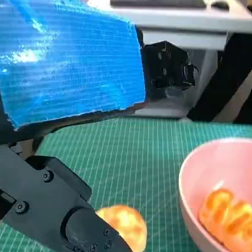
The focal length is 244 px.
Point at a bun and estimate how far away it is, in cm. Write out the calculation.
Pixel: (127, 228)
Endpoints: (111, 206), (145, 243)
Apparent size = sqrt((145 - 111)^2 + (243 - 206)^2) = 50 px
Real size ≈ 6.5 cm
Depth = focal length * real size / apparent size = 244 * 6.5 / 50 = 31.7 cm
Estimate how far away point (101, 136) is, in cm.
49.3
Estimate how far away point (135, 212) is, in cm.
31.6
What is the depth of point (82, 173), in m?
0.417
